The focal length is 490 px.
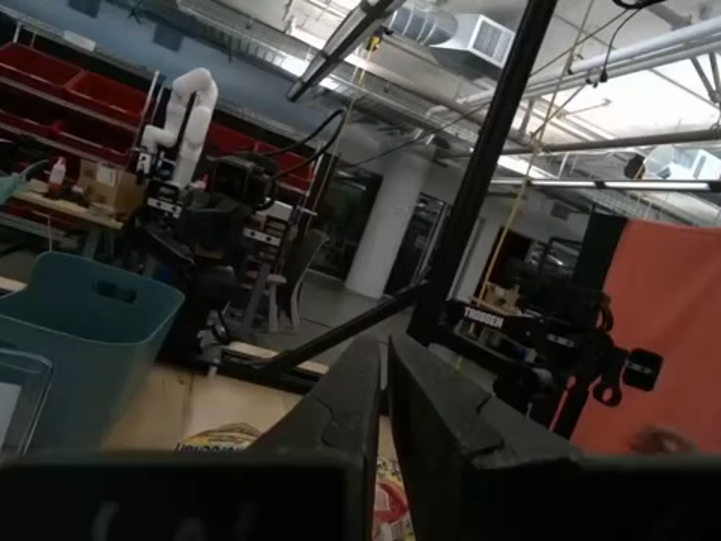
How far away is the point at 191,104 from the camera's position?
216.7 cm

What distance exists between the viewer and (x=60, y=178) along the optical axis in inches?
104.60

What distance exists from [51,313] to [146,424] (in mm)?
196

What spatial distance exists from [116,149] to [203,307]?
329.4 centimetres

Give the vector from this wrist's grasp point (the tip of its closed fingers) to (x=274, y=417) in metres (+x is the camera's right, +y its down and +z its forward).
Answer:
(-0.124, 0.178, 0.542)

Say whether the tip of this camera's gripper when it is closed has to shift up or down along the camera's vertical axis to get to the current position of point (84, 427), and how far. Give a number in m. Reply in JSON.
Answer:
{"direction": "down", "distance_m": 0.113}

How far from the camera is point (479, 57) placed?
11.045 ft

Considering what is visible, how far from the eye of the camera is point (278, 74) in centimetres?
432.3

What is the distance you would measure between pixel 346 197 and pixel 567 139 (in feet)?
7.123

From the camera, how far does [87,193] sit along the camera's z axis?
2.613 metres

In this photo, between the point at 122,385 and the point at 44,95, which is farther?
the point at 44,95

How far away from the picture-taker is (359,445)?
0.199ft

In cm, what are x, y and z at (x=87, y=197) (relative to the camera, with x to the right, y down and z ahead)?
(-149.8, -39.9, 260.7)

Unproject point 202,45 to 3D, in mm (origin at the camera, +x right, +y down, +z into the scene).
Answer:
(-1356, -1913, 4097)

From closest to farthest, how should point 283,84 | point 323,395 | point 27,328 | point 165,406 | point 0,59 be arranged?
1. point 323,395
2. point 27,328
3. point 165,406
4. point 0,59
5. point 283,84

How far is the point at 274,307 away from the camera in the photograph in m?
2.651

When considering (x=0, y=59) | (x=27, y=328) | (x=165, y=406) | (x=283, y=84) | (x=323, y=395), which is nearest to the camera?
(x=323, y=395)

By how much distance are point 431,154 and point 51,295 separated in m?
4.713

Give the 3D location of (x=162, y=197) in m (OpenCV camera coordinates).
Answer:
(-0.244, -0.090, 0.591)

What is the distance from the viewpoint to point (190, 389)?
63.4 cm

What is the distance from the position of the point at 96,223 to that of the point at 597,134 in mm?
4213

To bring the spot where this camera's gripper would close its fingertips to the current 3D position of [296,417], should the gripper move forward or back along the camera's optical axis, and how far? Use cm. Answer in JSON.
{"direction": "back", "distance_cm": 4.1}

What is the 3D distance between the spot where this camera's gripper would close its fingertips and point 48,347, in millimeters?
369

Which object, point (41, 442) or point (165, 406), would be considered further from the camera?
point (165, 406)

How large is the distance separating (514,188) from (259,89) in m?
2.625

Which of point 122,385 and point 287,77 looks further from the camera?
point 287,77

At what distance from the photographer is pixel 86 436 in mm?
405
